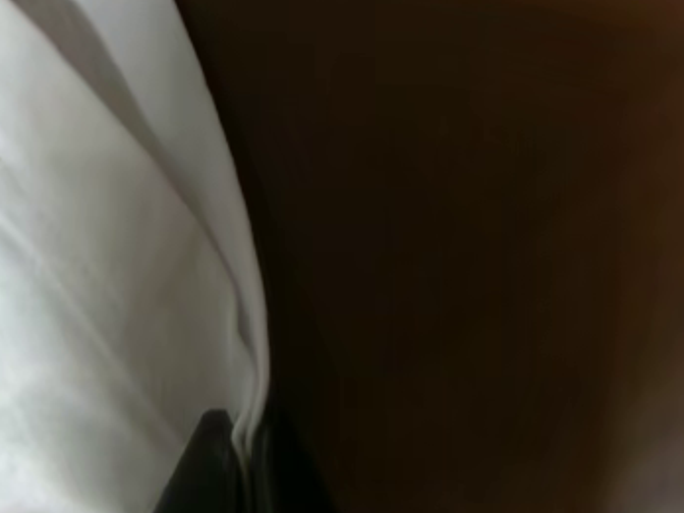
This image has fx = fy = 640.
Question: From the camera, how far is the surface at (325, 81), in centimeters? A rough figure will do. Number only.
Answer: 9

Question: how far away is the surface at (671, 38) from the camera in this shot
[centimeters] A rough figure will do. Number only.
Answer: 8

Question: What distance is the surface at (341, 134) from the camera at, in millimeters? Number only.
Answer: 91

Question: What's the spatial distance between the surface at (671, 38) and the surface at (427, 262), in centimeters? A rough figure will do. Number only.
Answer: 4

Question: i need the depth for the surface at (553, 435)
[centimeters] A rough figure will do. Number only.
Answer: 9

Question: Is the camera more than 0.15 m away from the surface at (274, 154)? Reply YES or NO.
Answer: NO.

